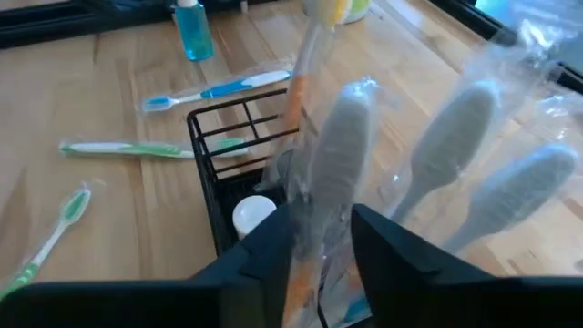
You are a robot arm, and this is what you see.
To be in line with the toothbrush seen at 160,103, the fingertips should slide 163 mm to the left.
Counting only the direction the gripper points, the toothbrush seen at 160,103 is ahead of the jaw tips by 234 mm.
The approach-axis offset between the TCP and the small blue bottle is 307 mm.
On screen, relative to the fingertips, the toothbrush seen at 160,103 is higher.
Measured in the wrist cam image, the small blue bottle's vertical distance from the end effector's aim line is 74 mm up.
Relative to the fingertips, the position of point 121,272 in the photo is lower.
